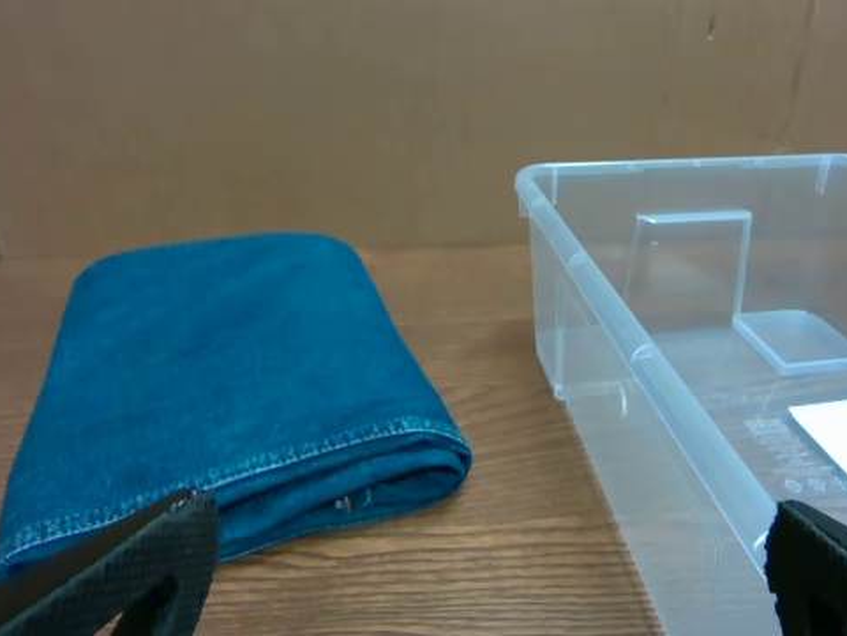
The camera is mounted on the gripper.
Give me the fingertip distance to the denim at (x=239, y=387).
=> Around 0.252 m.
